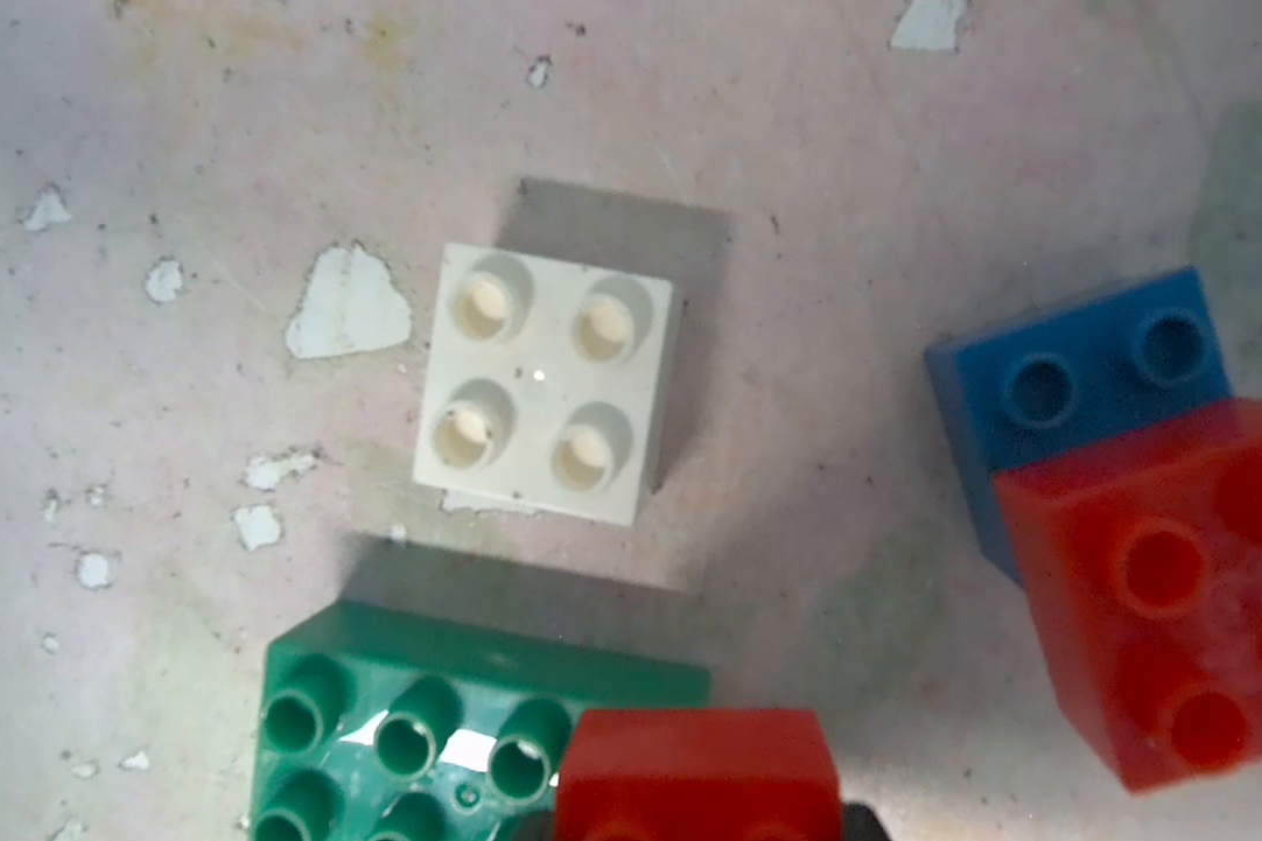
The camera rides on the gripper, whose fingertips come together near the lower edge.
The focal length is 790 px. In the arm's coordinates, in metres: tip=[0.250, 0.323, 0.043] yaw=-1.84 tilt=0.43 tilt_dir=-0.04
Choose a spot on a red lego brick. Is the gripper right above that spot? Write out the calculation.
Red lego brick: at (699, 829)
Spot straight below the gripper: (677, 832)
Offset right in the image ≈ 0.004 m
Offset up in the image ≈ 0.007 m
Image right, in the arm's axes = (cos(yaw), sin(yaw)) = (cos(-1.84), sin(-1.84)) = (-0.266, -0.964)
Image up, in the arm's axes = (-sin(yaw), cos(yaw)) = (0.964, -0.266)
Move = offset right · image right + offset up · image up = 0.004 · (-0.266, -0.964) + 0.007 · (0.964, -0.266) = (0.006, -0.006) m
Target = tip + move = (0.250, 0.323) + (0.006, -0.006) = (0.256, 0.317) m
Length of the move = √(0.006² + (-0.006)²) = 0.008 m
Lined up (within 0.02 m)? 0.008 < 0.02, so yes
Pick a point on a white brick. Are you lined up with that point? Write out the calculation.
White brick: at (545, 385)
Spot straight below the gripper: (677, 832)
Offset right in the image ≈ -0.019 m
Offset up in the image ≈ 0.050 m
Image right, in the arm's axes = (cos(yaw), sin(yaw)) = (cos(-1.84), sin(-1.84)) = (-0.266, -0.964)
Image up, in the arm's axes = (-sin(yaw), cos(yaw)) = (0.964, -0.266)
Move = offset right · image right + offset up · image up = -0.019 · (-0.266, -0.964) + 0.050 · (0.964, -0.266) = (0.053, 0.005) m
Target = tip + move = (0.250, 0.323) + (0.053, 0.005) = (0.303, 0.328) m
Length of the move = √(0.053² + 0.005²) = 0.053 m
Lined up (within 0.02 m)? 0.053 ≥ 0.02, so no
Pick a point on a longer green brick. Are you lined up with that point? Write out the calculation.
Longer green brick: at (385, 757)
Spot straight below the gripper: (677, 832)
Offset right in the image ≈ -0.043 m
Offset up in the image ≈ 0.001 m
Image right, in the arm's axes = (cos(yaw), sin(yaw)) = (cos(-1.84), sin(-1.84)) = (-0.266, -0.964)
Image up, in the arm's axes = (-sin(yaw), cos(yaw)) = (0.964, -0.266)
Move = offset right · image right + offset up · image up = -0.043 · (-0.266, -0.964) + 0.001 · (0.964, -0.266) = (0.012, 0.041) m
Target = tip + move = (0.250, 0.323) + (0.012, 0.041) = (0.262, 0.364) m
Length of the move = √(0.012² + 0.041²) = 0.043 m
Lined up (within 0.02 m)? 0.043 ≥ 0.02, so no
